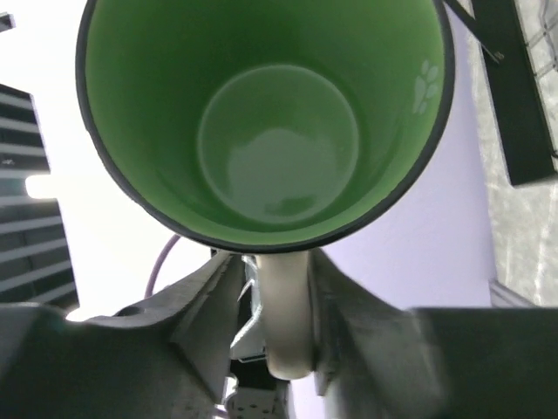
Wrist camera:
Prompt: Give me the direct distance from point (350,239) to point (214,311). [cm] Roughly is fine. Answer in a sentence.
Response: The distance is about 58 centimetres.

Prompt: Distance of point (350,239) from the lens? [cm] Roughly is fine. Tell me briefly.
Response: Roughly 66 centimetres from the viewpoint.

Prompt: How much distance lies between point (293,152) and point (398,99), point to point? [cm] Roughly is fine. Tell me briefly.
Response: 5 centimetres or so.

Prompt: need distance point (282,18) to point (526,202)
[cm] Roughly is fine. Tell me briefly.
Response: Approximately 50 centimetres.

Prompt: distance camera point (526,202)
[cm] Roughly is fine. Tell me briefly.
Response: Estimated at 49 centimetres.

